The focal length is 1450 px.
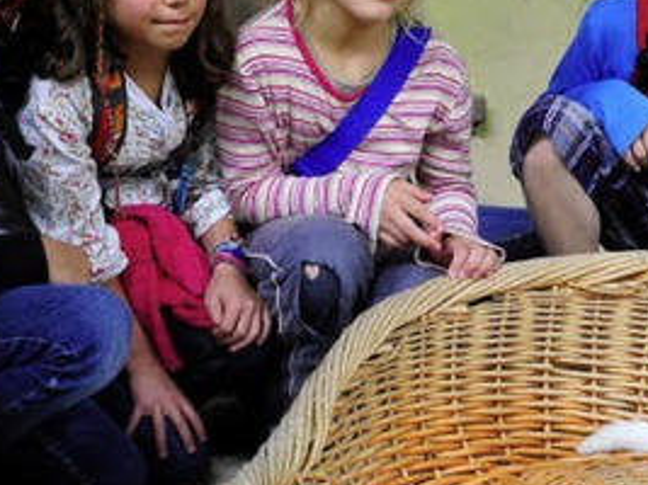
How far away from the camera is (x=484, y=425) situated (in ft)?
6.17

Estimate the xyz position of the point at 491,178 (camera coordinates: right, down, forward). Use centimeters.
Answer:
(40, -15, 348)

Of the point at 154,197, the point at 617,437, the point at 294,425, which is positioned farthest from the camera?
the point at 154,197

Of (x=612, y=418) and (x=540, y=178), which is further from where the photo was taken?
(x=540, y=178)

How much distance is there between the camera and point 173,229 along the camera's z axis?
6.90 feet

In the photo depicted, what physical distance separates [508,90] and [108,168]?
1.59 meters

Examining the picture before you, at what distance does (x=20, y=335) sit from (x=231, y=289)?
0.33m

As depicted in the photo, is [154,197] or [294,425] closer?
[294,425]

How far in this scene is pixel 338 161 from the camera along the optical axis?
7.19ft

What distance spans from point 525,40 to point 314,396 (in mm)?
2022

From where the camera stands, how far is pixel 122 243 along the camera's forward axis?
208cm

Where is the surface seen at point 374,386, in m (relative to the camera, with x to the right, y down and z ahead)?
(0.06, 0.17, 1.75)

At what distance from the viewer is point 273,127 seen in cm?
218

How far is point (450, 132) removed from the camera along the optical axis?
2.25 metres

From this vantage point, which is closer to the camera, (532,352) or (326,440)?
(326,440)

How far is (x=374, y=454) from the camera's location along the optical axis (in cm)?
171

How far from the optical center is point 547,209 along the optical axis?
7.60 feet

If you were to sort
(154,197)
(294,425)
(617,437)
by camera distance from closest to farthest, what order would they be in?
(294,425), (617,437), (154,197)

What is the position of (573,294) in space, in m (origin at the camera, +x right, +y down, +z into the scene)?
(0.33, 0.07, 1.90)

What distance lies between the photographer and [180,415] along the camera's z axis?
80.0 inches

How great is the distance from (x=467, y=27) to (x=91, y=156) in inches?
65.0

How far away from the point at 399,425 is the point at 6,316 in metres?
0.51

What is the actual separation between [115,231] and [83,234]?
7cm
